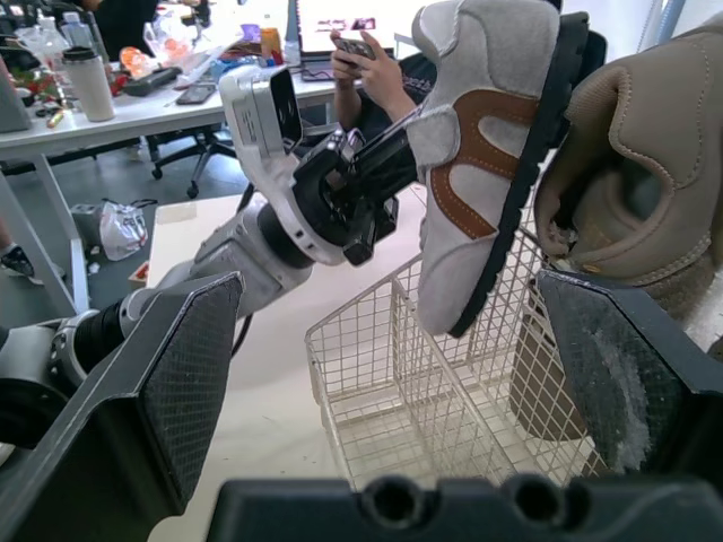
1. Depth of the beige shoe at 633,182 from the viewer? Answer in a sentence.
Along the camera's viewing axis, the beige shoe at 633,182 is 189 mm out.
2. Point 627,188 vs point 388,359, which is nearer the lens? Answer in a sentence.
Comparing point 627,188 and point 388,359, the smaller distance from the camera belongs to point 627,188.
3. How far does point 449,314 lie from the point of view of this shot? Answer in a sentence.
The depth of point 449,314 is 222 mm.
4. i need the depth for point 703,223
Answer in a sentence.
Point 703,223 lies at roughly 168 mm from the camera.
5. am i right that point 682,107 is further from camera than point 246,452
Yes or no?
no
